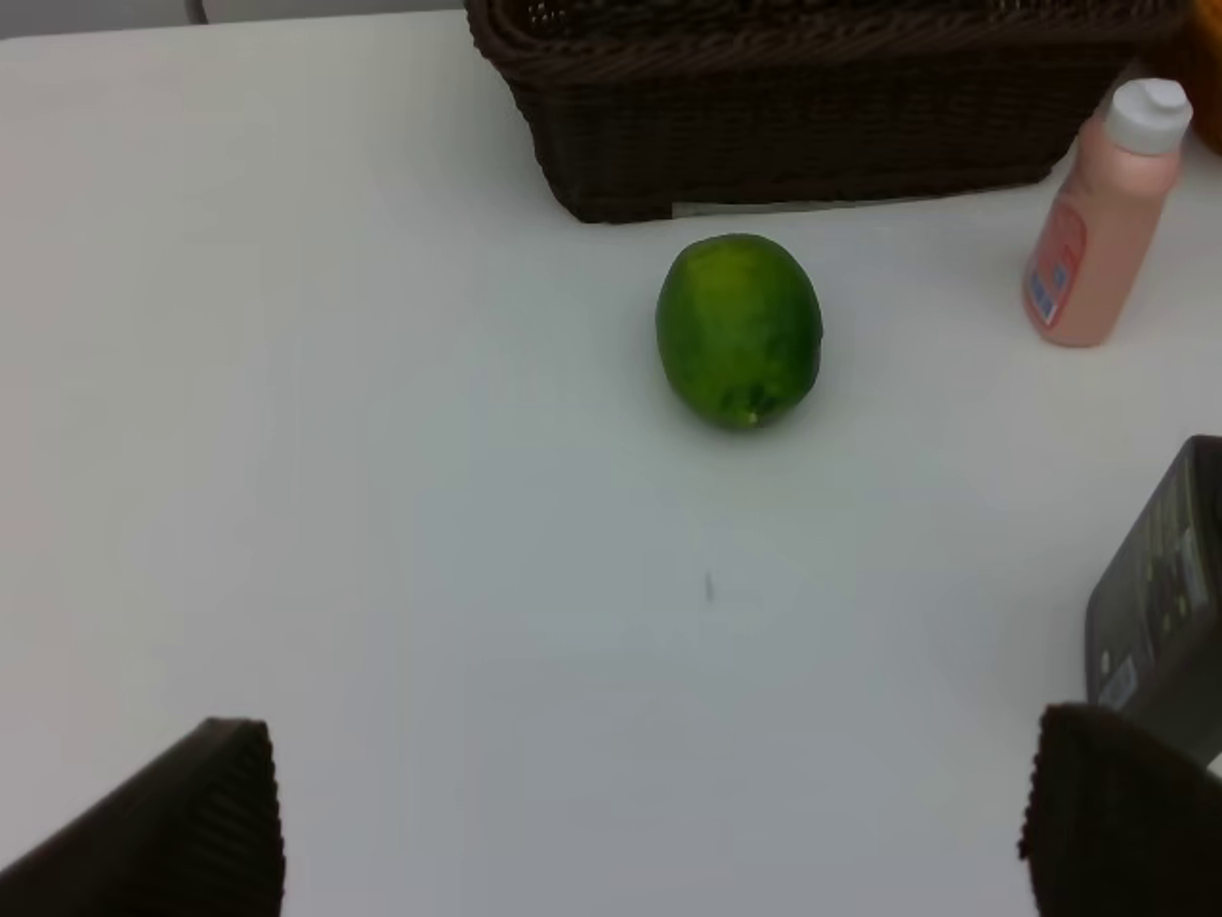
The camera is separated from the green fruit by 42 cm.
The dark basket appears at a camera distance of 46 cm.
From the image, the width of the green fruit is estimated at 6 cm.
